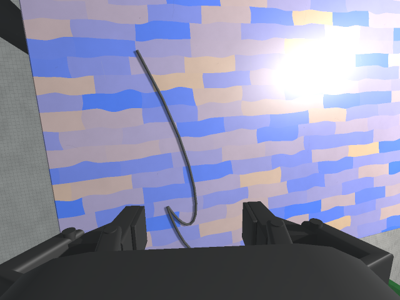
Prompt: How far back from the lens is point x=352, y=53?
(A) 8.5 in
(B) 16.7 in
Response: B

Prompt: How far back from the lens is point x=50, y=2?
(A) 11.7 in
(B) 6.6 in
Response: A

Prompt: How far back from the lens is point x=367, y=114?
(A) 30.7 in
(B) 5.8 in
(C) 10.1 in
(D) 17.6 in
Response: D

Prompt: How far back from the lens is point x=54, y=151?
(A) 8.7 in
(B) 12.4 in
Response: B

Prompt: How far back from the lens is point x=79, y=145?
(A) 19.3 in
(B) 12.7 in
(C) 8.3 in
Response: B

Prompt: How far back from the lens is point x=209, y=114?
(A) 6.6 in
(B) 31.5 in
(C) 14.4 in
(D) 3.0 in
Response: C

